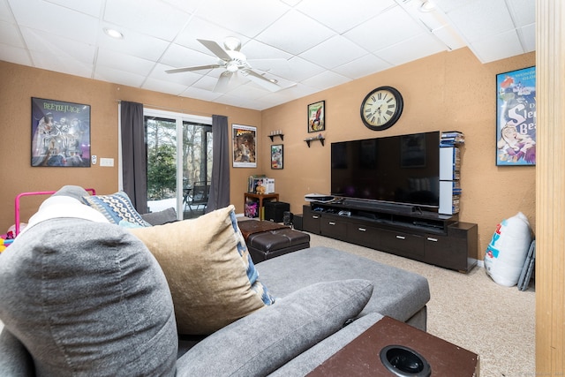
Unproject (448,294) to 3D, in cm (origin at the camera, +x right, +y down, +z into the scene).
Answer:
(145, 93, 226)

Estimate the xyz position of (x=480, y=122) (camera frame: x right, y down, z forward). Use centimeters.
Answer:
(223, -75, 291)

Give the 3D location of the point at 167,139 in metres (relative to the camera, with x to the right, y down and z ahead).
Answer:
(-2.18, -0.92, 4.89)

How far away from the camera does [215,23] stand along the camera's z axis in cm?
260

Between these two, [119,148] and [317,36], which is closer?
[317,36]

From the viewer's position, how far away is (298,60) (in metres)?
3.42

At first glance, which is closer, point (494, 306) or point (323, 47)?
point (494, 306)

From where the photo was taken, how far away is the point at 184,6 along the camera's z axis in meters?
2.34

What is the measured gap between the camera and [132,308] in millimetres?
495

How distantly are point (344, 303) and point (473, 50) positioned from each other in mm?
3105

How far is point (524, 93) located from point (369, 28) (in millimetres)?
1689

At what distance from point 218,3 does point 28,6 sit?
67.0 inches

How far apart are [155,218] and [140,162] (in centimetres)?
226

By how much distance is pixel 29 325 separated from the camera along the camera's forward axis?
408mm

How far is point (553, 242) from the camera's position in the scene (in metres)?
0.71

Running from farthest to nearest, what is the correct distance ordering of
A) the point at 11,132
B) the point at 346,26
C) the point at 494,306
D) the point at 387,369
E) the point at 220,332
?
the point at 11,132
the point at 346,26
the point at 494,306
the point at 220,332
the point at 387,369

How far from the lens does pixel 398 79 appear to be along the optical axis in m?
3.60

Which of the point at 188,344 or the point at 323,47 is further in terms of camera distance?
the point at 323,47

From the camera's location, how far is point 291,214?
511 cm

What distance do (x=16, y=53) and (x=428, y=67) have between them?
5.13m

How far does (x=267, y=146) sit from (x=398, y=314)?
509 centimetres

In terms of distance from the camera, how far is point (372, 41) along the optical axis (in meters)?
2.96

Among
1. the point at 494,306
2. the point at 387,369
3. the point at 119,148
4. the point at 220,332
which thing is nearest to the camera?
the point at 387,369
